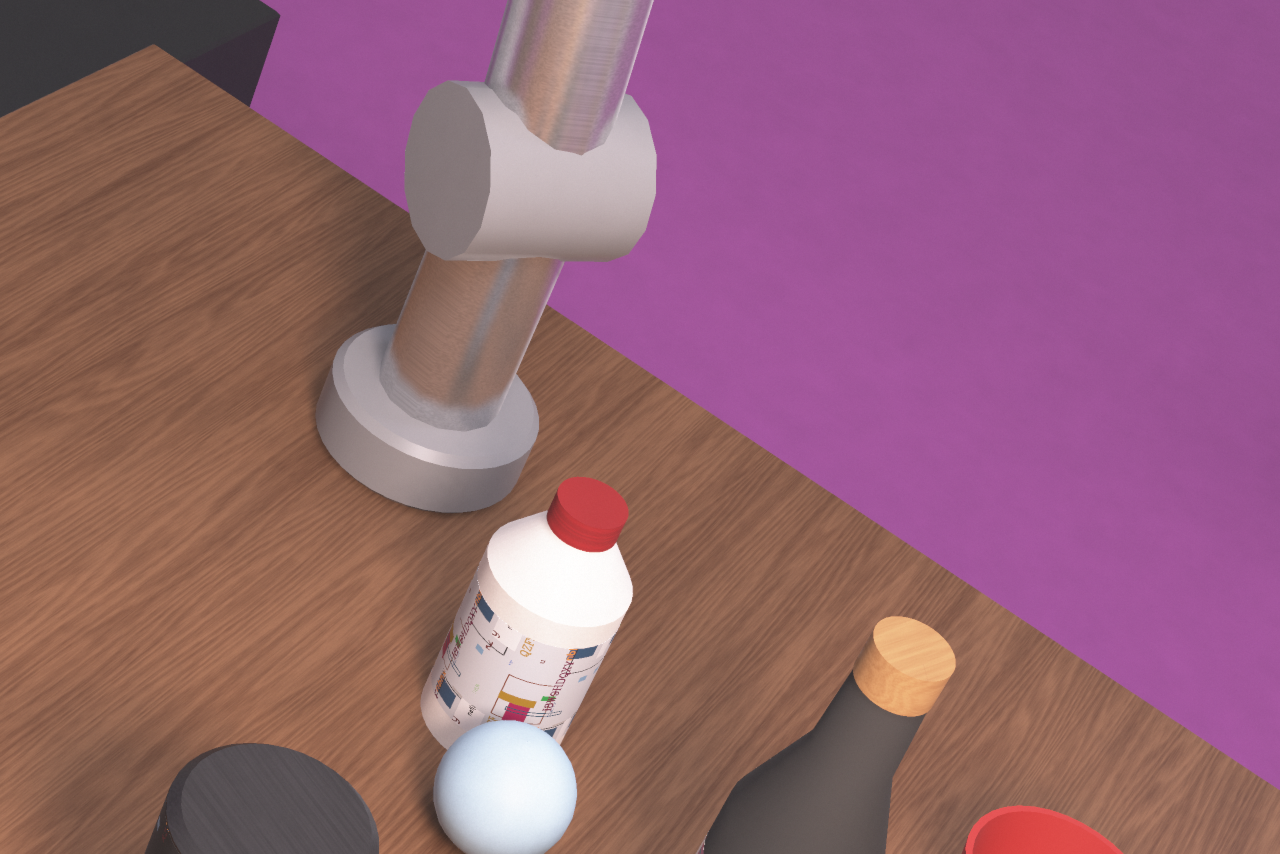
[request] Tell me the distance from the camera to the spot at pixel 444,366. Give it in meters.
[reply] 1.23 meters
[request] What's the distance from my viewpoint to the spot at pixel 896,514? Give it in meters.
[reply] 3.01 meters
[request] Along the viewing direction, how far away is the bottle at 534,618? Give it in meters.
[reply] 1.09 meters
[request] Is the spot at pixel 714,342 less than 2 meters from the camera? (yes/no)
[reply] No
